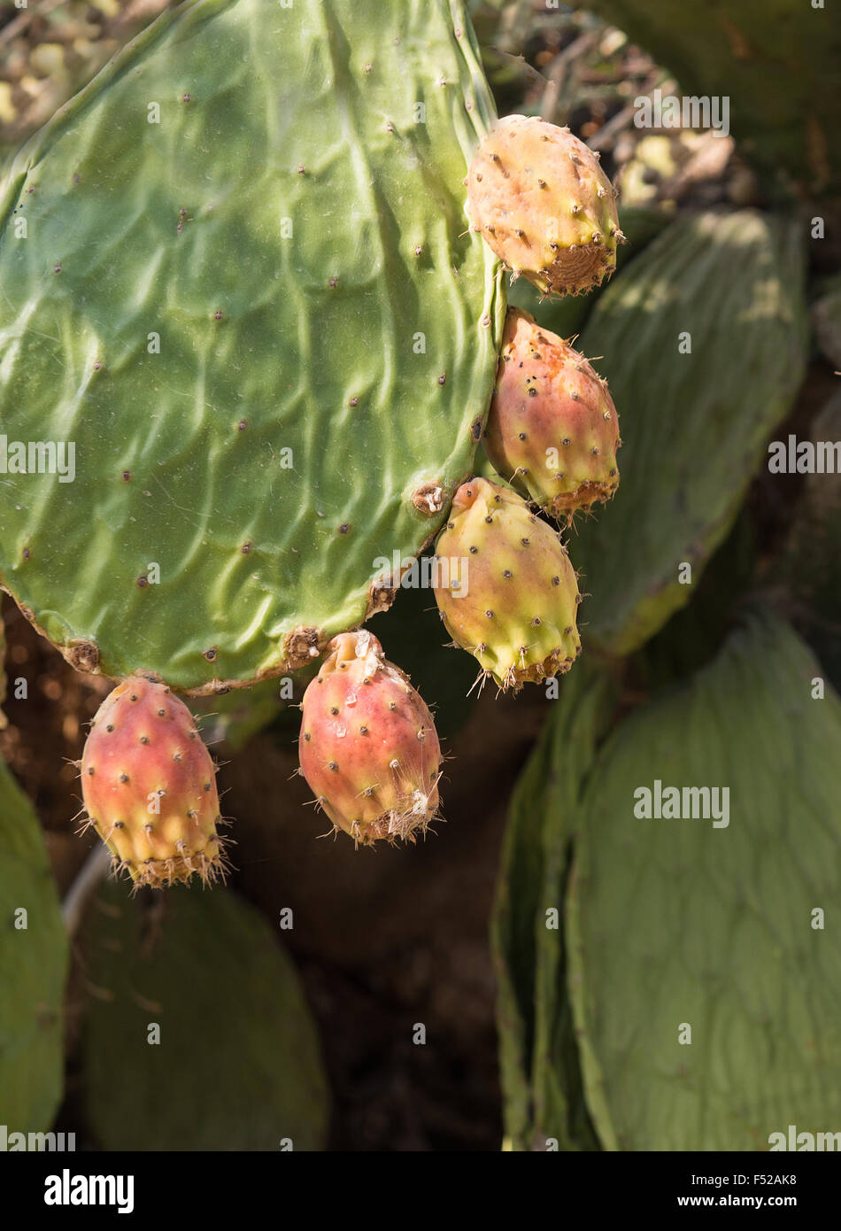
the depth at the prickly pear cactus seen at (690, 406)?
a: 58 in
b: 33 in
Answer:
b
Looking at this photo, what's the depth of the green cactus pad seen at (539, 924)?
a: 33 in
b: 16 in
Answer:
a
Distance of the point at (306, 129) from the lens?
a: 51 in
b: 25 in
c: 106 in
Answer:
b
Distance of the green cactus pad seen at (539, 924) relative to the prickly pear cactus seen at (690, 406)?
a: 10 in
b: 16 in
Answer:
a
